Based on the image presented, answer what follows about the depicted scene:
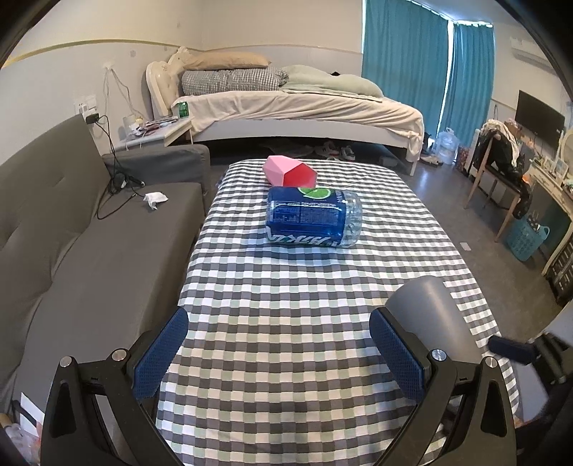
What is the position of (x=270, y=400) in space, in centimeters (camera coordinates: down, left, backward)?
(12.6, 0.7, -14.8)

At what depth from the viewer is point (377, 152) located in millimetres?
1864

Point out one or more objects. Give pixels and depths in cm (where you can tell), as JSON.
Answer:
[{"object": "cup", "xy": [426, 315], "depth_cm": 13.8}, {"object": "grey sofa", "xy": [72, 229]}, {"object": "blue-labelled plastic bottle", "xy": [312, 222], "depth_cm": 24.0}, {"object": "bed", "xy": [294, 108], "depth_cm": 133.5}]

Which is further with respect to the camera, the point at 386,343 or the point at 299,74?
the point at 299,74

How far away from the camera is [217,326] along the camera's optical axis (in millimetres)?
199

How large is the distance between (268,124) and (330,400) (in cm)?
158.8

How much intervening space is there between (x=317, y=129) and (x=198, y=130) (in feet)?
2.829

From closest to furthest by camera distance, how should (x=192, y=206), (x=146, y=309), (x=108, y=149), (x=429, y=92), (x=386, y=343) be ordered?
(x=386, y=343) < (x=146, y=309) < (x=192, y=206) < (x=108, y=149) < (x=429, y=92)

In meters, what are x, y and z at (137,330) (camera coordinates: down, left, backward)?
(0.188, 0.312, -0.389)

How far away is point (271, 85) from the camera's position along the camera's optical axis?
1.347 metres

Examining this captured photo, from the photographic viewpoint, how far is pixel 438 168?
191.3 cm

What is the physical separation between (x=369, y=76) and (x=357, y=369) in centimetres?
342.3

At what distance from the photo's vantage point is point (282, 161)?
0.342 meters

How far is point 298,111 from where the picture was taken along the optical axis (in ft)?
4.421

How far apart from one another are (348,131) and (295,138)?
586 millimetres

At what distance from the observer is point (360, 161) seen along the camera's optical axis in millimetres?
1719

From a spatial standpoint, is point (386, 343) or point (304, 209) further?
point (304, 209)

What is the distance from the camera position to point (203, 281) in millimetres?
236
